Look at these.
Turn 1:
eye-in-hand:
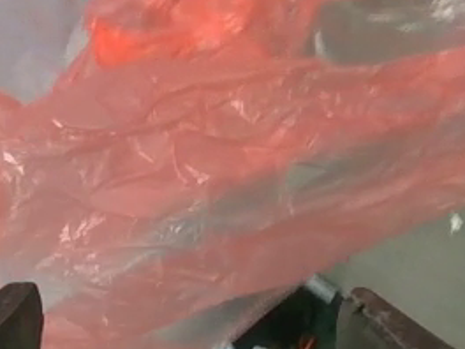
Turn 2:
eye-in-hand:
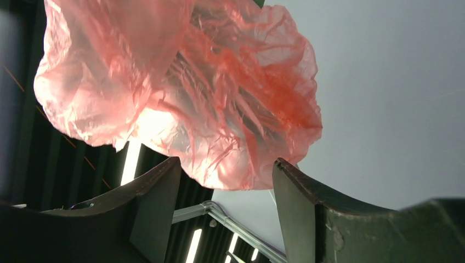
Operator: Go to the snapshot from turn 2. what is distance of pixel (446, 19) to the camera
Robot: ~53.4 centimetres
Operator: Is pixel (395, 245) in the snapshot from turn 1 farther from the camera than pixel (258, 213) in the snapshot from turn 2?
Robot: Nope
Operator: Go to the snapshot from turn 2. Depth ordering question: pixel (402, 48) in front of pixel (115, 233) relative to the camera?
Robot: Nope
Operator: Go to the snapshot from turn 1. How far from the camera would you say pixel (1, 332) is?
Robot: ~11.8 centimetres
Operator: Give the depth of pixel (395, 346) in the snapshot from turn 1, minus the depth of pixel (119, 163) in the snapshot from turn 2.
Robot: -172.7 centimetres
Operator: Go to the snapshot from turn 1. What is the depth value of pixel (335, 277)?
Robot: ~68.3 centimetres
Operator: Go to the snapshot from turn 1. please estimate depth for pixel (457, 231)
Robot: ~60.5 centimetres
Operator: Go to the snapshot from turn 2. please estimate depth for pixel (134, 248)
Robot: ~8.0 centimetres
